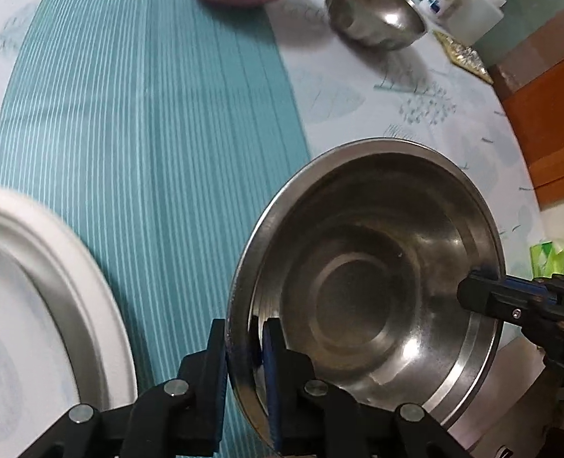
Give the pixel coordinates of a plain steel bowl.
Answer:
(373, 10)

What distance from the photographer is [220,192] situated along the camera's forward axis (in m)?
0.185

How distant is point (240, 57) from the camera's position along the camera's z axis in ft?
0.717

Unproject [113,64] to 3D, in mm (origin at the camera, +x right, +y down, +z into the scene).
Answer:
(-121, -128, 183)

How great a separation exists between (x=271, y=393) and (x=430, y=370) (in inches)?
4.73

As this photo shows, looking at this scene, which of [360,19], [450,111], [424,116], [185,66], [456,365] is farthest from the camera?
[450,111]

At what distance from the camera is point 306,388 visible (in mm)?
74

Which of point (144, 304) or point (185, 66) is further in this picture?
point (185, 66)

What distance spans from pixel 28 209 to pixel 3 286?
0.045m

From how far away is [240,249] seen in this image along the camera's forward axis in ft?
0.592

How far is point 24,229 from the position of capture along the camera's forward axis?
12.5cm

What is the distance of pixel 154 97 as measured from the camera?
186 mm

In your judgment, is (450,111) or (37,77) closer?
(37,77)

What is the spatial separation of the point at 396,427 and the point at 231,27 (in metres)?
0.288

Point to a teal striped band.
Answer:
(142, 138)

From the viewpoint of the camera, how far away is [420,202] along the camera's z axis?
5.79 inches

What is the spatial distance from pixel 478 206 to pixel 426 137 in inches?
6.20

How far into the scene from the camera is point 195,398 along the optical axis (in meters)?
0.070

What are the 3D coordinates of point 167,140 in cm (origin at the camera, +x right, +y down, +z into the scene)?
(-7.1, -5.8, 18.2)
